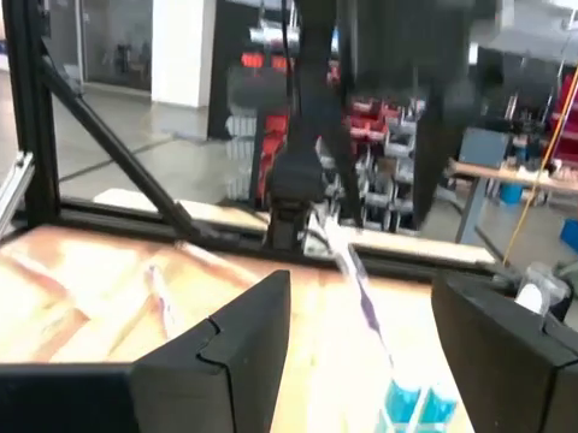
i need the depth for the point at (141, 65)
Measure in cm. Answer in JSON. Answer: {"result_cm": 477.4}
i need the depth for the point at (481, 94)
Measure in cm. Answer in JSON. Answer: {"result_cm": 22.1}
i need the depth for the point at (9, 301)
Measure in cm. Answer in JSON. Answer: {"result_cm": 43.6}
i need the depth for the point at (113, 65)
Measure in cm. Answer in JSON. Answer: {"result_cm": 480.4}
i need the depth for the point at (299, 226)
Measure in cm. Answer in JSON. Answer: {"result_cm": 58.2}
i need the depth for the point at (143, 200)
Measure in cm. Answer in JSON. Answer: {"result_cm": 72.0}
